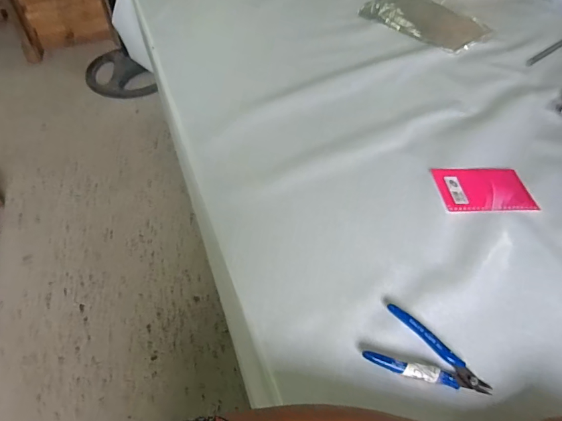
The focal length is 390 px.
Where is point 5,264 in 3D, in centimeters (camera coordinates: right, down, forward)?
(-100.0, 19.7, 137.1)

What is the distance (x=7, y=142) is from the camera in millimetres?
1777

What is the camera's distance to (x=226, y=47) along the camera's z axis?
84.1cm

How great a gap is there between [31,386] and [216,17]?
1158 millimetres

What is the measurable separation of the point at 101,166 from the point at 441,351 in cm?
166.2

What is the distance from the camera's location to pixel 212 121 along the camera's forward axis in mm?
655

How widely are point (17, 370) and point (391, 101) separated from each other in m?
1.28

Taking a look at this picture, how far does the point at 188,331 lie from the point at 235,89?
852mm

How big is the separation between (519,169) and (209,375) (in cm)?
96.7

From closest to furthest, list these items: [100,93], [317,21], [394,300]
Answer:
[394,300]
[317,21]
[100,93]

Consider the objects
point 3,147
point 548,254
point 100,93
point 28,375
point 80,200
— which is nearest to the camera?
point 548,254

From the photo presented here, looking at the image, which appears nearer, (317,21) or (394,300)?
(394,300)

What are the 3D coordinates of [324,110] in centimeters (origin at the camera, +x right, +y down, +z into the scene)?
(7.5, -17.6, 68.5)

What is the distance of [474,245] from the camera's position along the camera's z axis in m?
0.51

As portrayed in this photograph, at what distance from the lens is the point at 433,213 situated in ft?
1.77

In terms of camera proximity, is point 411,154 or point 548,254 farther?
point 411,154

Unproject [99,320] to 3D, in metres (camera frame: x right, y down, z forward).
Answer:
(-0.600, 0.364, 1.264)

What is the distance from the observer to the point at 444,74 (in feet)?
2.52

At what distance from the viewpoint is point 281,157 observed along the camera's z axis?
0.61 meters

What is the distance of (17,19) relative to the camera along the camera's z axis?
6.799 feet

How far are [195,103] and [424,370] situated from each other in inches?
21.25

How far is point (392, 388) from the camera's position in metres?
0.40

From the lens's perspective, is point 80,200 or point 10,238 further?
point 80,200
